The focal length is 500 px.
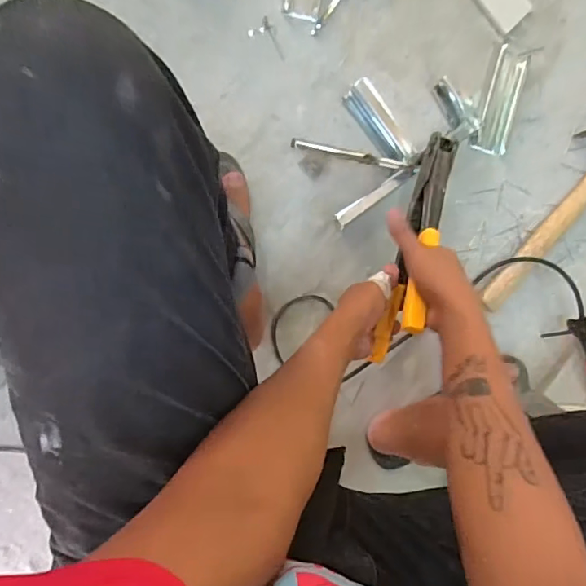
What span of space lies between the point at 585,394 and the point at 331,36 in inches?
24.30

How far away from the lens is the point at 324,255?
28.09 inches

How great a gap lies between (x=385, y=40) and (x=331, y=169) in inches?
7.32

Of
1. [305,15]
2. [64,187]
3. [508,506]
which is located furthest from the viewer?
[305,15]

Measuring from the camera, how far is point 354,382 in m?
0.766

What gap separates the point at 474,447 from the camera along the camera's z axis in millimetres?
385

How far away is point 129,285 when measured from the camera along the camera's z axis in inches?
10.14

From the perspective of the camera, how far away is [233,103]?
67.8 centimetres

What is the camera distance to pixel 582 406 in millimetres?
704

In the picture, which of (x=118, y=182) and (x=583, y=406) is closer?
(x=118, y=182)

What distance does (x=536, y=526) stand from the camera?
0.331 m

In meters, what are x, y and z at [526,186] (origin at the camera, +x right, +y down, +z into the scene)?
(0.339, -0.154, 0.714)

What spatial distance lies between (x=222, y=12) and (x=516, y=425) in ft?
1.993

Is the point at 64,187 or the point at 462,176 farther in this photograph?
the point at 462,176

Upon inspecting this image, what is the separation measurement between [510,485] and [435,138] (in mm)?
398

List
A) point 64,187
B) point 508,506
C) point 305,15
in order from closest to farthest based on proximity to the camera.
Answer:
1. point 64,187
2. point 508,506
3. point 305,15

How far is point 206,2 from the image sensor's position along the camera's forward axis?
0.663 m

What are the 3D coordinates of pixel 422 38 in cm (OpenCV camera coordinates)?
(17.7, -34.6, 68.9)

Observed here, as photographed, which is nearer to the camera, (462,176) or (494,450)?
(494,450)

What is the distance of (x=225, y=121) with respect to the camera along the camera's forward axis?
67.9cm

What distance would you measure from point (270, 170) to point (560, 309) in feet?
1.556

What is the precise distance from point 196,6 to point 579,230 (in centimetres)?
62.0

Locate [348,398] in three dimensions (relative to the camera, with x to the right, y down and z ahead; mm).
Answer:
(87, 166, 767)
